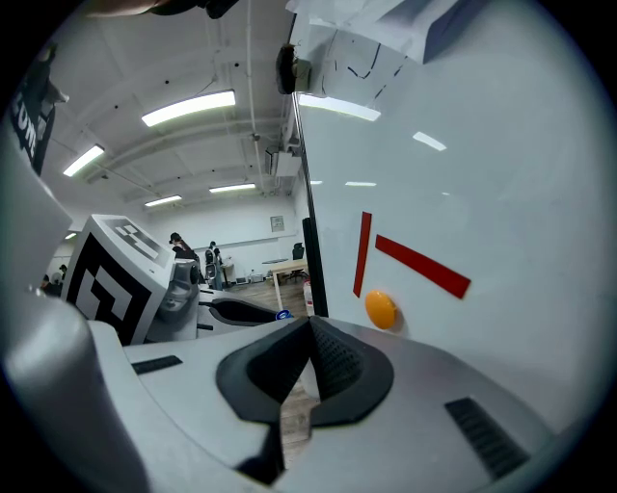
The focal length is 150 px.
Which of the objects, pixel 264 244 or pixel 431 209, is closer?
pixel 431 209

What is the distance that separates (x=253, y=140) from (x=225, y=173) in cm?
196.3

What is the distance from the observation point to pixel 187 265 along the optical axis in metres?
0.10

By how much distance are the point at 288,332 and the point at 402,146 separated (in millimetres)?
127

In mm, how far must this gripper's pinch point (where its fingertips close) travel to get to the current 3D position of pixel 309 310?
2288

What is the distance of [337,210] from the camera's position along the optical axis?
0.495 ft

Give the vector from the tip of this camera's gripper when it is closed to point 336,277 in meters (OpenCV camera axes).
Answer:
(0.039, -0.013, 0.070)

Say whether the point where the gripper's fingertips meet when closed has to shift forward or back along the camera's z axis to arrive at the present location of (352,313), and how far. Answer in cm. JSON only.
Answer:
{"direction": "forward", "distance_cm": 4.0}

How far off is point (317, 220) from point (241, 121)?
2903 millimetres

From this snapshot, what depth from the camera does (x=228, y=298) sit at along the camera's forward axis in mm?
138

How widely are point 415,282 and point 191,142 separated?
3561 mm

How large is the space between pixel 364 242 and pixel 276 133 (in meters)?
3.10

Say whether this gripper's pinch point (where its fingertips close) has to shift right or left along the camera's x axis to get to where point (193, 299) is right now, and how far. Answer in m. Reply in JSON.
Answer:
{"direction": "left", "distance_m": 0.095}

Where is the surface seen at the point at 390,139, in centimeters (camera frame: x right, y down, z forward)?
(4.7, -6.3, 6.8)

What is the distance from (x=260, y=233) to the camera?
4.20m

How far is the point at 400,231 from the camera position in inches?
3.04

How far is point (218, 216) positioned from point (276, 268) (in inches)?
109.88

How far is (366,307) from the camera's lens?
10.5 cm

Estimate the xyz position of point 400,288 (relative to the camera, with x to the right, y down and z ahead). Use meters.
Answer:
(0.056, 0.027, 0.081)

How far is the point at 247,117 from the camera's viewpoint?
1.87 m

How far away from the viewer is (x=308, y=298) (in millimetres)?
2188

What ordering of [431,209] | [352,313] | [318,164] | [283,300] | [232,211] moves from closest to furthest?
[431,209], [352,313], [318,164], [283,300], [232,211]

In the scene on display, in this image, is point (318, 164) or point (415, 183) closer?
point (415, 183)

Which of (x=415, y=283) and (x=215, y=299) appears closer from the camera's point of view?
(x=415, y=283)

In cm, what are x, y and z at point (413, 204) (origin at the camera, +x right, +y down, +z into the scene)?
(5.4, -2.2, 6.6)

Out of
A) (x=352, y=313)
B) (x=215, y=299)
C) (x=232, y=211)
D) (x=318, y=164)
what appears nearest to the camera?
(x=215, y=299)

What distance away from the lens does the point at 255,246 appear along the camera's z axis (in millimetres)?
4233
